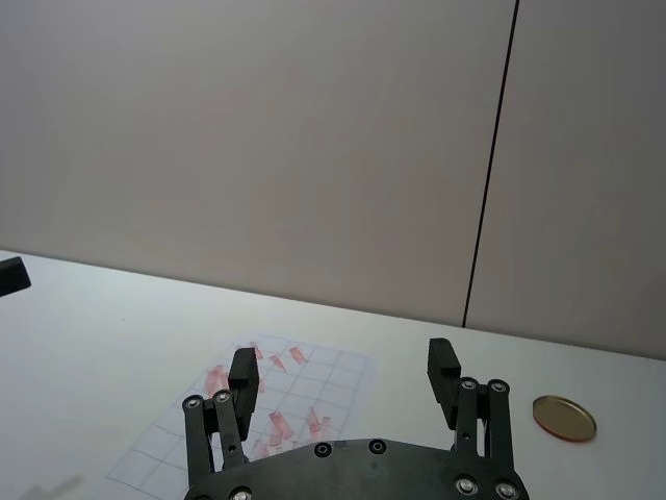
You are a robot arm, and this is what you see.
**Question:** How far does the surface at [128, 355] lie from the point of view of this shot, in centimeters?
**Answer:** 54.3 centimeters

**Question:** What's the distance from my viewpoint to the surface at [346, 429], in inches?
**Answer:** 17.9 inches

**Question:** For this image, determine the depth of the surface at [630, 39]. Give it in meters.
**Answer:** 0.487 meters

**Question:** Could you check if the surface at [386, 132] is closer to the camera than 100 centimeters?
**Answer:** Yes

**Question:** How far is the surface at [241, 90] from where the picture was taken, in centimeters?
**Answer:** 62.5 centimeters

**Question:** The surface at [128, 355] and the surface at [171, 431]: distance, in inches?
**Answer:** 6.1 inches

